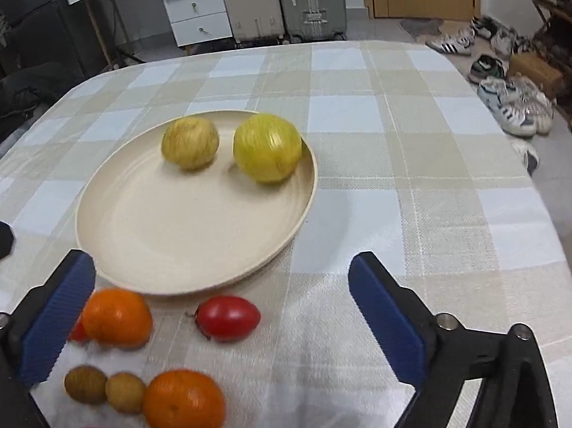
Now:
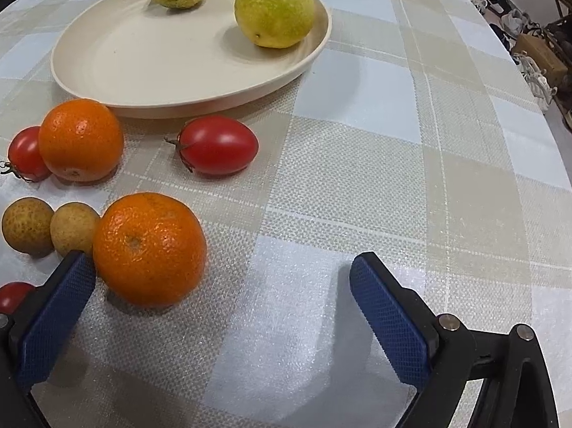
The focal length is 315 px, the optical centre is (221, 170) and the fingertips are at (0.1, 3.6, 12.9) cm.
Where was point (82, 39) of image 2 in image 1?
[99, 202]
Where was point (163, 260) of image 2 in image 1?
[194, 418]
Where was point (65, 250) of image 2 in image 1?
[121, 409]
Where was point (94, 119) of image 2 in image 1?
[127, 307]
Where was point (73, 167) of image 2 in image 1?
[115, 342]
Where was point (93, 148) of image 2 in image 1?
[130, 330]
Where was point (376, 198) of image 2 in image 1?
[363, 339]
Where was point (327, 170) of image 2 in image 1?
[320, 322]
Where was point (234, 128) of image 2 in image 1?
[240, 304]
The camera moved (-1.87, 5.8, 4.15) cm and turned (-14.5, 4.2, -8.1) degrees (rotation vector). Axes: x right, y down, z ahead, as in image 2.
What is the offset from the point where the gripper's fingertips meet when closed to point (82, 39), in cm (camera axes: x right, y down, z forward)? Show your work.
Same point in image 1: (99, 202)
Lens distortion: too large to triangulate
Estimated depth ≈ 25.1 cm
Right of the camera ≈ -12.8 cm
Down from the camera ≈ -12.0 cm
From the fingertips = (right, down, depth) - fingertips = (-12.8, -12.0, 25.1) - (0.1, 3.6, 12.9) = (-12.9, -15.6, 12.2) cm
If I closed now, would that point be between the fingertips? no
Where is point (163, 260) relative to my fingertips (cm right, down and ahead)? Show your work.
Same point in image 1: (194, 418)
Lens distortion: too large to triangulate
Estimated depth ≈ 10.4 cm
Right of the camera ≈ -2.0 cm
Down from the camera ≈ 3.1 cm
From the fingertips = (right, down, depth) - fingertips = (-2.0, 3.1, 10.4) - (0.1, 3.6, 12.9) = (-2.1, -0.5, -2.5) cm
If I closed now, would that point be between the fingertips? maybe
